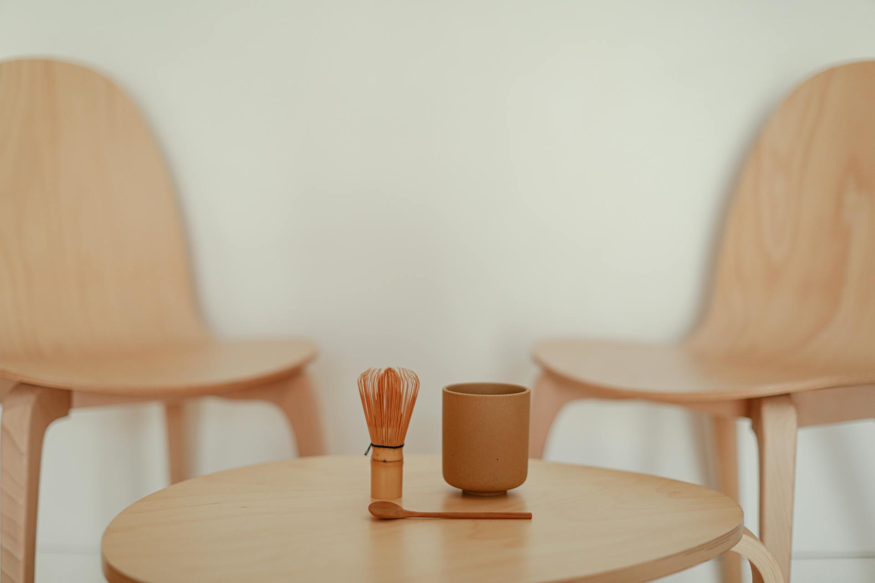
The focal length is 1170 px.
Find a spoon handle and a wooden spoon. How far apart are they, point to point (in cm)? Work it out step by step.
Spoon handle: pixel (469, 515), depth ≈ 96.9 cm
Wooden spoon: pixel (401, 512), depth ≈ 96.9 cm
Difference across the image ≈ 5.7 cm
Depth difference = 96.9 − 96.9 = 0.0 cm
Straight-line distance = √(difference across the image² + depth difference²) = √(5.7² + 0.0²) = 5.7 cm
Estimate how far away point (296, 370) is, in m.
1.506
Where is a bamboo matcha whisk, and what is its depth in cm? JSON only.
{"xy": [387, 425], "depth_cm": 100.7}
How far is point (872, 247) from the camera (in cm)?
153.3
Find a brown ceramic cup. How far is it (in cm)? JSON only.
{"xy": [486, 437], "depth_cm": 101.6}
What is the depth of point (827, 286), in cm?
156.0
